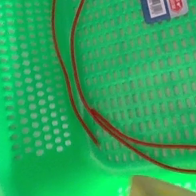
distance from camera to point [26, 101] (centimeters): 24
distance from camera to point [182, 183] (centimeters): 25
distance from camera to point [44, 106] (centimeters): 25
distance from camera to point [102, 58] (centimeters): 28
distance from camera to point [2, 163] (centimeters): 21
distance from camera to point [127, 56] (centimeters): 27
